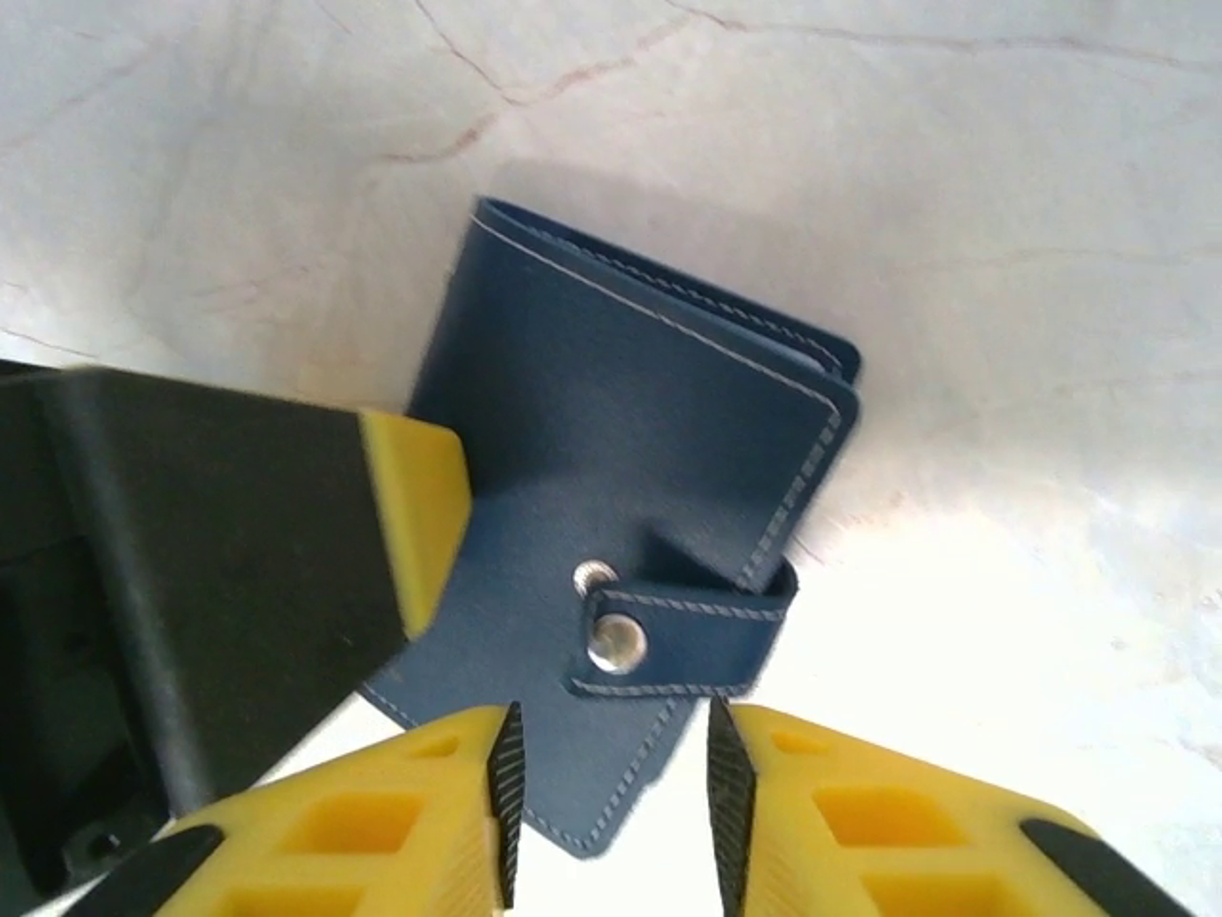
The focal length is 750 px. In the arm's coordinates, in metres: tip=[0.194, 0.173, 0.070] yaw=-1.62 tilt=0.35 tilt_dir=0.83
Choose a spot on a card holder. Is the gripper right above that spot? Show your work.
Card holder: pixel (652, 421)
Where the gripper would land: (667, 627)
Offset right in the image ≈ -0.006 m
Offset up in the image ≈ 0.033 m
Image right, in the arm's axes = (cos(yaw), sin(yaw)) = (cos(-1.62), sin(-1.62)) = (-0.049, -0.999)
Image up, in the arm's axes = (-sin(yaw), cos(yaw)) = (0.999, -0.049)
Move = offset right × image right + offset up × image up = -0.006 × (-0.049, -0.999) + 0.033 × (0.999, -0.049) = (0.033, 0.004) m
New position = tip + move = (0.194, 0.173) + (0.033, 0.004) = (0.227, 0.177) m
Distance to move = √(0.033² + 0.004²) = 0.033 m
Lined up (within 0.02 m)? 0.033 ≥ 0.02, so no
